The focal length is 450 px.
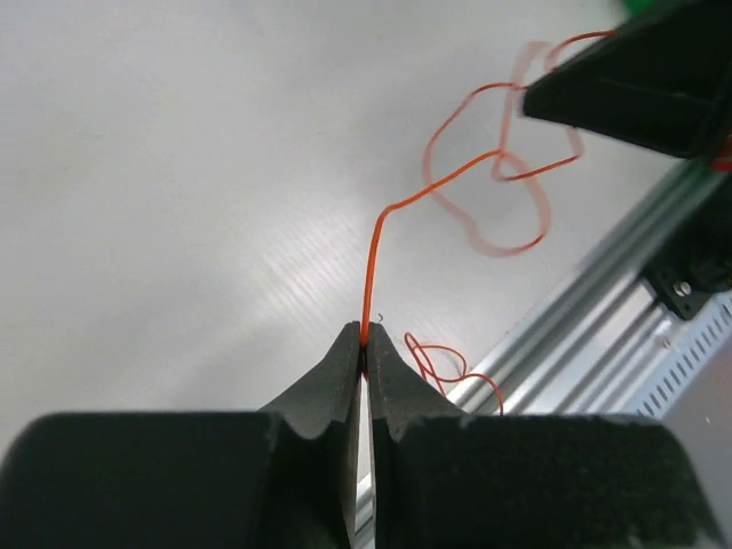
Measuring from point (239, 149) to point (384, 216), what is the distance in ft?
0.397

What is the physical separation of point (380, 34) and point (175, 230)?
0.228 metres

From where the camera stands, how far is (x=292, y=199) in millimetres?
334

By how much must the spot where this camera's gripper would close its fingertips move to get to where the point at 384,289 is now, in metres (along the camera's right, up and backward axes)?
(0.025, 0.016, -0.199)

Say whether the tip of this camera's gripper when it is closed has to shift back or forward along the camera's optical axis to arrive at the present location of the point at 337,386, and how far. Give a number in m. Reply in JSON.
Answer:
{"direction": "back", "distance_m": 0.060}

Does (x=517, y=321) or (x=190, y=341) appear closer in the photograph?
(x=190, y=341)

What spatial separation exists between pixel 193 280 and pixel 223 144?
103mm

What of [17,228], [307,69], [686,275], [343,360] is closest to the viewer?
[343,360]

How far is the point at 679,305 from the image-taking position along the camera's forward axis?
0.409 meters

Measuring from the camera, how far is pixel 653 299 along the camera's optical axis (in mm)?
413

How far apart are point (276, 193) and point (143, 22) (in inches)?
6.06

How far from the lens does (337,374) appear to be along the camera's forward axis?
3.77 inches

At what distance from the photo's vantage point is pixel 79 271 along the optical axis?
0.298 metres

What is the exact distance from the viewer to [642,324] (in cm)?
41.0

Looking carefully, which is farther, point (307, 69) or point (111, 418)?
point (307, 69)

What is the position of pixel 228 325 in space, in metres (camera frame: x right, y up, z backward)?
(-0.092, -0.027, -0.320)

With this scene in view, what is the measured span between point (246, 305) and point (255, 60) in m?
0.187

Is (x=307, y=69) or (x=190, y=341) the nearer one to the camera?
(x=190, y=341)

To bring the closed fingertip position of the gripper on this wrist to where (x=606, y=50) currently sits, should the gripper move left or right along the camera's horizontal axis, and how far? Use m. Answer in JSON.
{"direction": "right", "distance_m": 0.108}

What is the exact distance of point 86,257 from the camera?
0.983 feet

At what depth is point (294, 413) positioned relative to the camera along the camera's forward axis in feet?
0.245

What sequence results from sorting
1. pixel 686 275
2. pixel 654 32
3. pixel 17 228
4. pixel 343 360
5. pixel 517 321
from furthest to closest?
pixel 686 275
pixel 517 321
pixel 17 228
pixel 654 32
pixel 343 360

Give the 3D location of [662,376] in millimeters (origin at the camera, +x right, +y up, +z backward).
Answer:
(301, -85, -415)

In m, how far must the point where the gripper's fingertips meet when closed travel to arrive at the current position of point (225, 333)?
0.194

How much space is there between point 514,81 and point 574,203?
0.122m

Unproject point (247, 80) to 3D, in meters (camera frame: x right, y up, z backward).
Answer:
(-0.081, 0.157, -0.330)

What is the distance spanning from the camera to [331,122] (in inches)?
13.52
